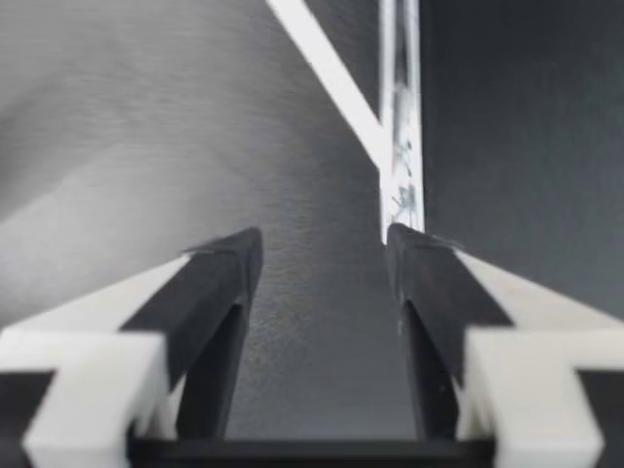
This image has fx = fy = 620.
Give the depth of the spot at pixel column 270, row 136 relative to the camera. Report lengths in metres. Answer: It's 0.218 metres away.
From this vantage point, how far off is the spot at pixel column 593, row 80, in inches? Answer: Depth: 7.4 inches.
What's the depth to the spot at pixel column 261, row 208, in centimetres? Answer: That's 23.7 centimetres.
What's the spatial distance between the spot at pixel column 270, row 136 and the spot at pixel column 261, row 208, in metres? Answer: That's roughly 0.031 metres.
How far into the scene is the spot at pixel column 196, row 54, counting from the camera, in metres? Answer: It's roughly 0.206 metres from the lens.
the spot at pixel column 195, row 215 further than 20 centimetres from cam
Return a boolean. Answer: True
